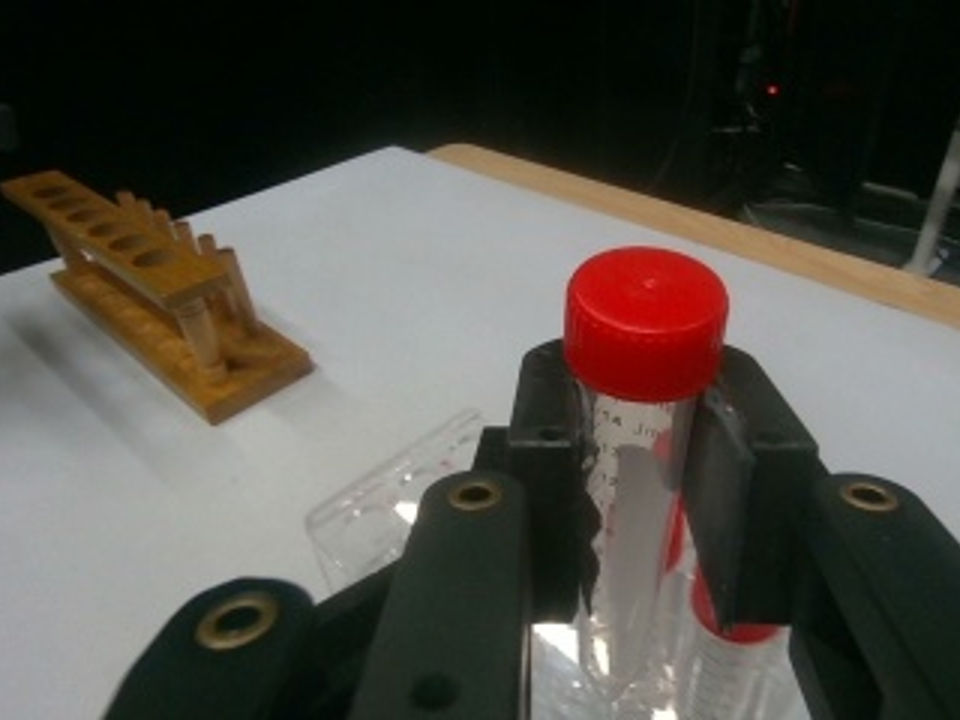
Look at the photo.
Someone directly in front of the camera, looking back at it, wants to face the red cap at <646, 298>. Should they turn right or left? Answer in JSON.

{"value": "left"}

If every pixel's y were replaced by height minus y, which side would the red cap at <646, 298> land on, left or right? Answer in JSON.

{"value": "right"}

